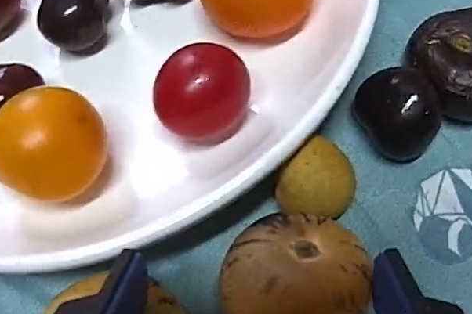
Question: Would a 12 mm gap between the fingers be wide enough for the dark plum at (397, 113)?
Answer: nope

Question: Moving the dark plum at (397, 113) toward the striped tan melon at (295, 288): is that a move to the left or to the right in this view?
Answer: left

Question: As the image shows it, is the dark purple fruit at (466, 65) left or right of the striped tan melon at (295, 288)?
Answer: right

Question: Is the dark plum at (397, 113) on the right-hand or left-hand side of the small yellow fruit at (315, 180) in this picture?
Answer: right

